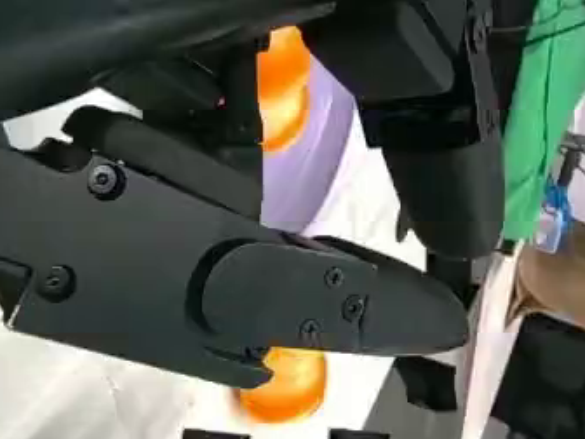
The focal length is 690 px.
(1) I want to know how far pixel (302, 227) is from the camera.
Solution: 43.8 cm
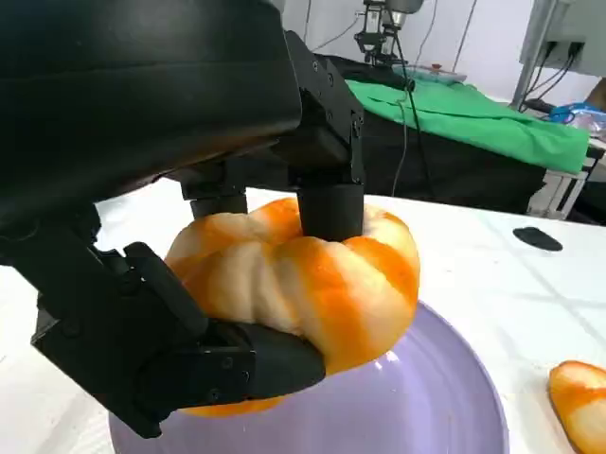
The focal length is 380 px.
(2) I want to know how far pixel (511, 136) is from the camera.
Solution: 68.3 cm
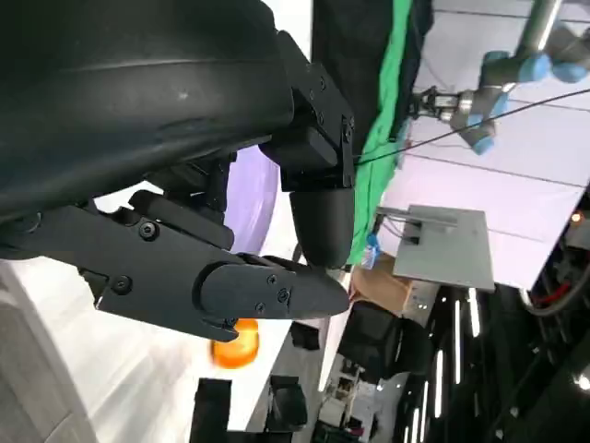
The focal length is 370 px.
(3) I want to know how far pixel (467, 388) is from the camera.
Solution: 539.5 cm
